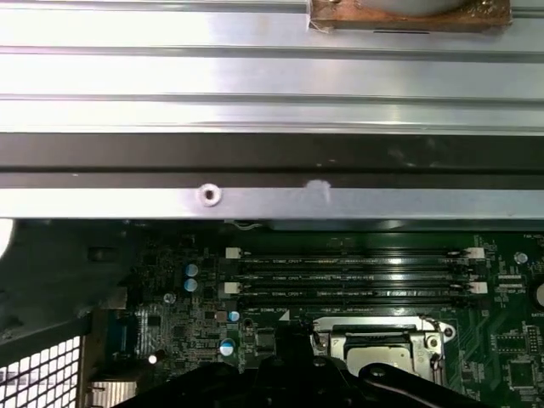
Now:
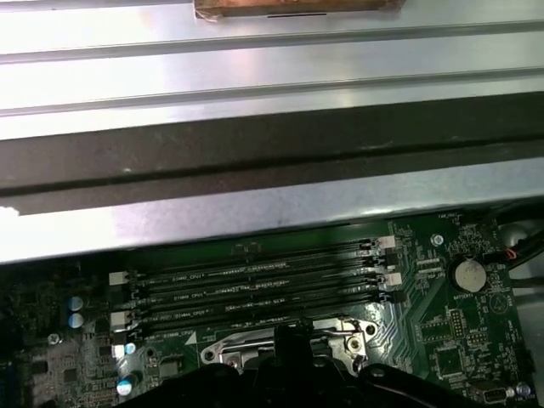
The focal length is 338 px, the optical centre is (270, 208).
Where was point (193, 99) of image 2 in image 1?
[299, 102]
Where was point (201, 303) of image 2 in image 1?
[296, 285]
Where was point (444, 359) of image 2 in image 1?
[517, 372]
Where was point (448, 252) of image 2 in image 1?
[530, 271]
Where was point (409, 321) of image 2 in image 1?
[485, 330]
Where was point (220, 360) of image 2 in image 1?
[310, 339]
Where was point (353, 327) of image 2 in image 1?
[432, 327]
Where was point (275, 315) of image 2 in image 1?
[362, 306]
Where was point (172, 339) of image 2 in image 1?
[268, 314]
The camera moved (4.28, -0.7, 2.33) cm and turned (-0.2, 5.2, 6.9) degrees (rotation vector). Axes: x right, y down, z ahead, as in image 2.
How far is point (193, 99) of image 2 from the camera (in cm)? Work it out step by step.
In image 1: (299, 102)
Lens distortion: small
Corrected for the turn = (299, 102) rotated by (0.2, -5.2, -6.9) degrees = (255, 100)
Shift in x = 255 - 193 = 62 px
Pixels from centre = 255 - 270 = -15 px
Depth = (focal length × move right - pixels from centre × move ahead) / shift = (338 × 4.28 - (-15) × 2.33) / 62 = (1446.64 - (-34.95)) / 62 = 1481.59 / 62 = 23.9 cm
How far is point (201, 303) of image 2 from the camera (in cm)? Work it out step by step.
In image 1: (296, 285)
Lens distortion: small
Corrected for the turn = (296, 285) rotated by (0.2, -5.2, -6.9) degrees = (274, 282)
Shift in x = 274 - 201 = 73 px
Pixels from centre = 274 - 270 = 4 px
Depth = (focal length × move right - pixels from centre × move ahead) / shift = (338 × 4.28 - 4 × 2.33) / 73 = (1446.64 - 9.32) / 73 = 1437.32 / 73 = 19.7 cm
